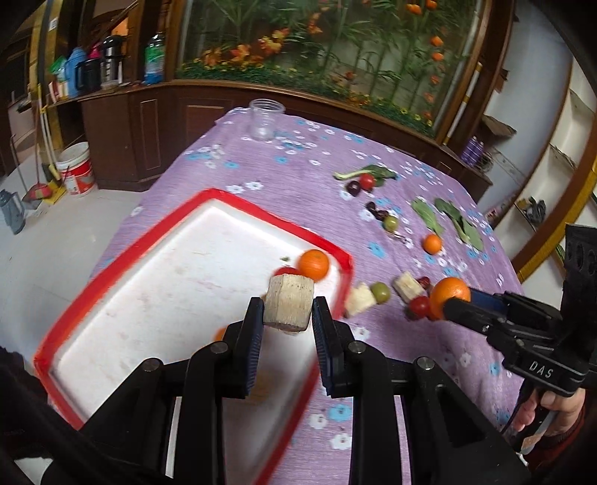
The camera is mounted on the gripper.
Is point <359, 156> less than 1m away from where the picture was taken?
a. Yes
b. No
a

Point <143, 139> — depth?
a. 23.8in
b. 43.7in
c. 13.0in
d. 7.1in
b

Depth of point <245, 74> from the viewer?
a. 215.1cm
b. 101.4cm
b

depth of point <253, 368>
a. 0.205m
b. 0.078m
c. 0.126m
b

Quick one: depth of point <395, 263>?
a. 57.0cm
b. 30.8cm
b

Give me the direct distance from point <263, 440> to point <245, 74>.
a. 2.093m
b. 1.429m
b

